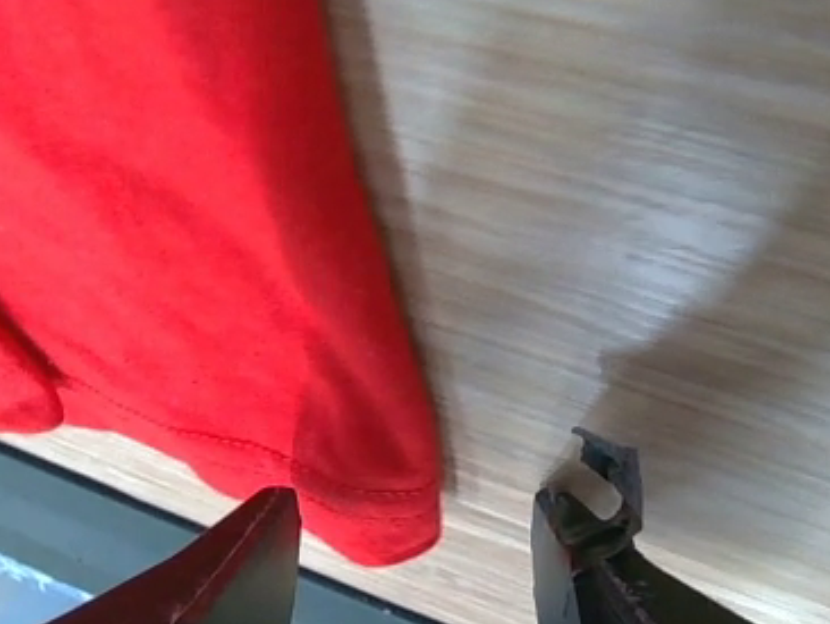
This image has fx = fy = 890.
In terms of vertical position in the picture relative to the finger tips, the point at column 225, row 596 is further down.
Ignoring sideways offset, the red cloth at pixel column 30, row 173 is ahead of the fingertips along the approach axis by 2.1 cm.
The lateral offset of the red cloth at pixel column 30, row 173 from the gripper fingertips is 5.3 cm to the left.
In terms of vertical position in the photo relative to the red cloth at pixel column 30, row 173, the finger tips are further down.
